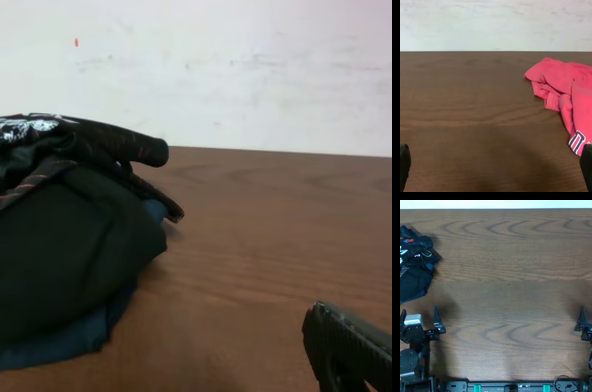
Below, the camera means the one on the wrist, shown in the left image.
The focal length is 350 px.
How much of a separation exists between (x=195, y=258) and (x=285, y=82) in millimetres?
344

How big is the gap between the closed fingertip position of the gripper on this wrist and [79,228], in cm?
14.8

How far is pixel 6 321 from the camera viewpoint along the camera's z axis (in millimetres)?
200

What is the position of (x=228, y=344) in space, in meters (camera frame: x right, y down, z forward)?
(0.025, 0.119, 0.290)

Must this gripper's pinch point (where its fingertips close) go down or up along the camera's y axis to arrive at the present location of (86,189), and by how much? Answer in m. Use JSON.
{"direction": "up", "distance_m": 0.038}

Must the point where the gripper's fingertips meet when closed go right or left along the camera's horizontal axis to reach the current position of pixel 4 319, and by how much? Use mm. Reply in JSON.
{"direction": "left", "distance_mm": 100}

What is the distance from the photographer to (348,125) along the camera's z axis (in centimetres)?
61.5

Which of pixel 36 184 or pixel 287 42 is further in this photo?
pixel 287 42

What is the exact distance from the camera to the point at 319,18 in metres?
0.53

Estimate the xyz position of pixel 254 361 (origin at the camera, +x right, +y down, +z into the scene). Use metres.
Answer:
(0.043, 0.127, 0.279)

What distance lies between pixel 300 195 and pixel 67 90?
0.40 meters

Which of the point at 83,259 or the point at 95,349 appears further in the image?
the point at 95,349

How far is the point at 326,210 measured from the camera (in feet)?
1.57

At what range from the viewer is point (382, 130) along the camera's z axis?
2.034ft

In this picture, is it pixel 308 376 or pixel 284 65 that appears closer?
pixel 308 376

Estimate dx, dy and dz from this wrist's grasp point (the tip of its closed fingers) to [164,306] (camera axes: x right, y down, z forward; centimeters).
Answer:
(-1.2, 6.5, 22.2)

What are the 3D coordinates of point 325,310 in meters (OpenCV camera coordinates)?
(0.032, 0.029, 0.094)

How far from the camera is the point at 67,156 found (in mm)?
243

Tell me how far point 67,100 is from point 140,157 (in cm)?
31.4

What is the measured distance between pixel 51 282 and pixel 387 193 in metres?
0.48

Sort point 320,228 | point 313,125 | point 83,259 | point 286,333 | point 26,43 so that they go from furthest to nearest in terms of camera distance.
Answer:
1. point 313,125
2. point 26,43
3. point 320,228
4. point 286,333
5. point 83,259

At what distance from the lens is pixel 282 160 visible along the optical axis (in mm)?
599

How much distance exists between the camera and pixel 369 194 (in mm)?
526

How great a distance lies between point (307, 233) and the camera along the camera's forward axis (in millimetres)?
431

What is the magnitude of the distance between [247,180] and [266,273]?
0.645 ft

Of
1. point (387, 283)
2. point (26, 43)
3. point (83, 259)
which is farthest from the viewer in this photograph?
point (26, 43)

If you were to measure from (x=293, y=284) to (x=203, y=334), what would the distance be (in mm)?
111
